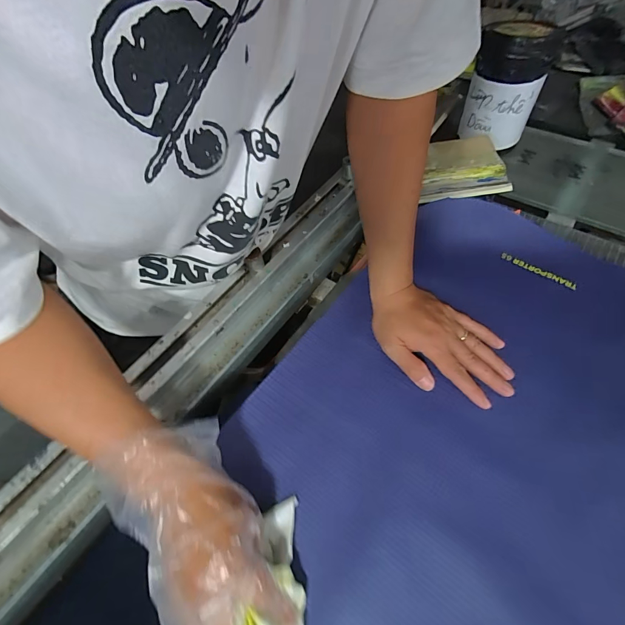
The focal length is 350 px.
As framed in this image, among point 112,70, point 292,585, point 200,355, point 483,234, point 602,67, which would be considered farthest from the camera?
point 602,67

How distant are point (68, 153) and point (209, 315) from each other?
0.30m

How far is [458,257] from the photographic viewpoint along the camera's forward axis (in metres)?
0.50

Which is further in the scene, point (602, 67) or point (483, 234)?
point (602, 67)

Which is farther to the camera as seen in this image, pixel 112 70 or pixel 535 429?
pixel 535 429

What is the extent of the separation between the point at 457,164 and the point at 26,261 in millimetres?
552

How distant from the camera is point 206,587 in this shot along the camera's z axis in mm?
264

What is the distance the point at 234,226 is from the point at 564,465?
1.323 ft

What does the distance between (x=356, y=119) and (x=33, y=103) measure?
0.27m

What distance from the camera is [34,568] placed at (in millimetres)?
345

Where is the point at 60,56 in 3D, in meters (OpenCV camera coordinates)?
(-0.116, -0.118, 0.162)

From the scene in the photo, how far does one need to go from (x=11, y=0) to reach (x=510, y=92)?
1.966 feet

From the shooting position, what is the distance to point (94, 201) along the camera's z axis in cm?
25.0

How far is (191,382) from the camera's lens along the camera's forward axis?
439mm

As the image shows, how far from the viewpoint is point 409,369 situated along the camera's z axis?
401 millimetres

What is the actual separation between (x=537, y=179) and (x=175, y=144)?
1.932 ft

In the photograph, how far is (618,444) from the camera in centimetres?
34.9

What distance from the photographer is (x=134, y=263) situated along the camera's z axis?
395mm

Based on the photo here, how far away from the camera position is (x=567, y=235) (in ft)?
1.65

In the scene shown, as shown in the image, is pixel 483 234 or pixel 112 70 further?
pixel 483 234

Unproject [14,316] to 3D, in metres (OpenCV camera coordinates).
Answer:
(-0.215, 0.003, 0.253)

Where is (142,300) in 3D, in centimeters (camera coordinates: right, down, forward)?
(-24.0, -1.8, 49.9)

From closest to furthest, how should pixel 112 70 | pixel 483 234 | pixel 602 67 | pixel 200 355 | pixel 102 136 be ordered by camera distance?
1. pixel 112 70
2. pixel 102 136
3. pixel 200 355
4. pixel 483 234
5. pixel 602 67
